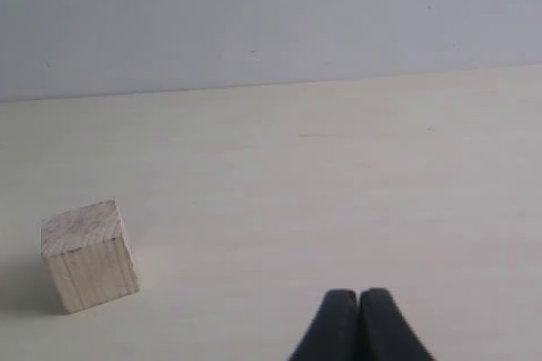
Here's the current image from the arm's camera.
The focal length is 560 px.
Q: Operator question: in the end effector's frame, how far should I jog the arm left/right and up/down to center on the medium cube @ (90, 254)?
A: left 0.169 metres, then down 0.104 metres
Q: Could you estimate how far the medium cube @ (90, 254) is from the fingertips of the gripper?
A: 0.304 metres
